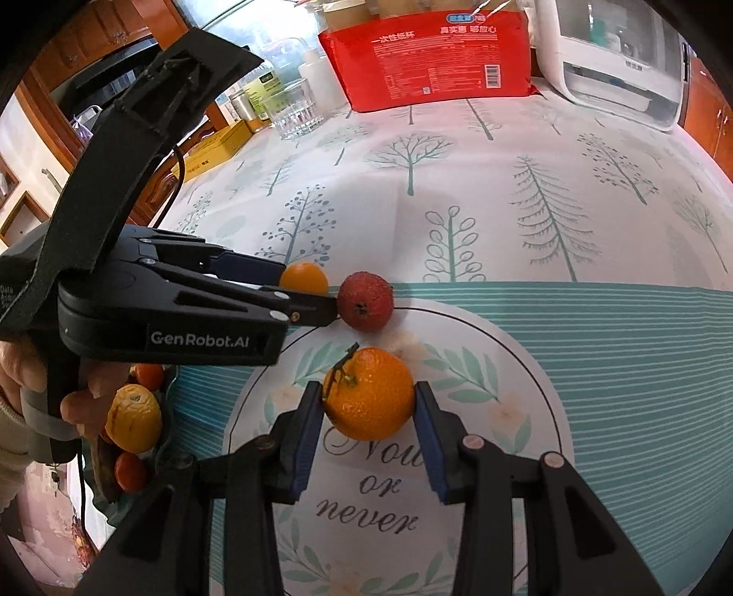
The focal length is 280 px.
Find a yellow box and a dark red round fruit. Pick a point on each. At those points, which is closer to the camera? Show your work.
Yellow box: at (222, 146), depth ≈ 40.7 cm
Dark red round fruit: at (365, 299), depth ≈ 14.7 cm
Depths: 14.7 < 40.7
Closer: dark red round fruit
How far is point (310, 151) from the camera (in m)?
0.317
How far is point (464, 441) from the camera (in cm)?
7.7
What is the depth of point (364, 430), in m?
0.103
